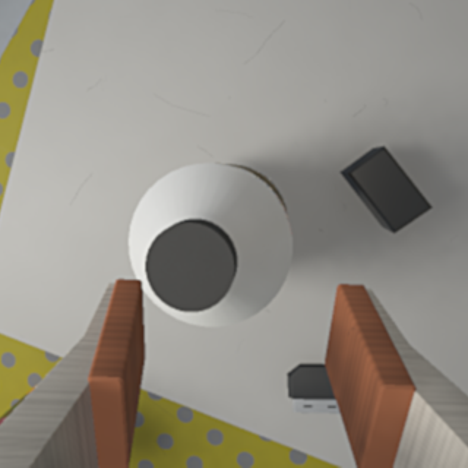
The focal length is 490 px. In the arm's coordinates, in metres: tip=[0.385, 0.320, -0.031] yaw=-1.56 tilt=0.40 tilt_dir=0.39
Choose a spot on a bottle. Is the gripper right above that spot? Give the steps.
Bottle: pixel (205, 250)
Going straight down, the gripper lands at: (249, 273)
Offset right in the picture ≈ -0.013 m
Offset up in the picture ≈ 0.012 m
Picture right, in the arm's axes = (cos(yaw), sin(yaw)) = (cos(-1.56), sin(-1.56)) = (0.011, -1.000)
Picture up, in the arm's axes = (-sin(yaw), cos(yaw)) = (1.000, 0.011)
Move = offset right · picture right + offset up · picture up = -0.013 · (0.011, -1.000) + 0.012 · (1.000, 0.011) = (0.012, 0.013) m
Goal = tip + move = (0.385, 0.320) + (0.012, 0.013) = (0.397, 0.333) m
Length of the move = √(0.012² + 0.013²) = 0.018 m
Lined up (within 0.02 m)? 0.018 < 0.02, so yes
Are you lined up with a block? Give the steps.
Block: pixel (386, 189)
Going straight down, the gripper lands at: (249, 273)
Offset right in the picture ≈ 0.065 m
Offset up in the picture ≈ 0.029 m
Picture right, in the arm's axes = (cos(yaw), sin(yaw)) = (cos(-1.56), sin(-1.56)) = (0.011, -1.000)
Picture up, in the arm's axes = (-sin(yaw), cos(yaw)) = (1.000, 0.011)
Move = offset right · picture right + offset up · picture up = 0.065 · (0.011, -1.000) + 0.029 · (1.000, 0.011) = (0.030, -0.065) m
Goal = tip + move = (0.385, 0.320) + (0.030, -0.065) = (0.415, 0.255) m
Length of the move = √(0.030² + (-0.065)²) = 0.072 m
Lined up (within 0.02 m)? 0.072 ≥ 0.02, so no
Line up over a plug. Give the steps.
Plug: pixel (312, 389)
Going straight down, the gripper lands at: (249, 273)
Offset right in the picture ≈ 0.034 m
Offset up in the picture ≈ -0.094 m
Picture right, in the arm's axes = (cos(yaw), sin(yaw)) = (cos(-1.56), sin(-1.56)) = (0.011, -1.000)
Picture up, in the arm's axes = (-sin(yaw), cos(yaw)) = (1.000, 0.011)
Move = offset right · picture right + offset up · picture up = 0.034 · (0.011, -1.000) + (-0.094) · (1.000, 0.011) = (-0.094, -0.035) m
Goal = tip + move = (0.385, 0.320) + (-0.094, -0.035) = (0.291, 0.285) m
Length of the move = √((-0.094)² + (-0.035)²) = 0.100 m
Lined up already (within 0.02 m)? 0.100 ≥ 0.02, so no
